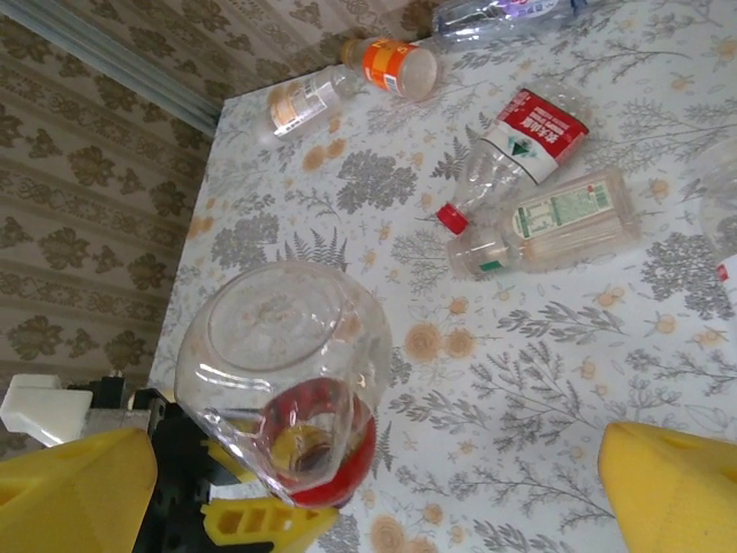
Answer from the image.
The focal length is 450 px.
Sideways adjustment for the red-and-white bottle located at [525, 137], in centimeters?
Should be 14.8 cm to the right.
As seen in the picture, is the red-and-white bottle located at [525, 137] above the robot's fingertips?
Yes.
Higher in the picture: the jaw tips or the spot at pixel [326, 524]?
The jaw tips are higher in the picture.
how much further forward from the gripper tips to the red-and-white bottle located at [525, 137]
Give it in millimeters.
371 mm or so.
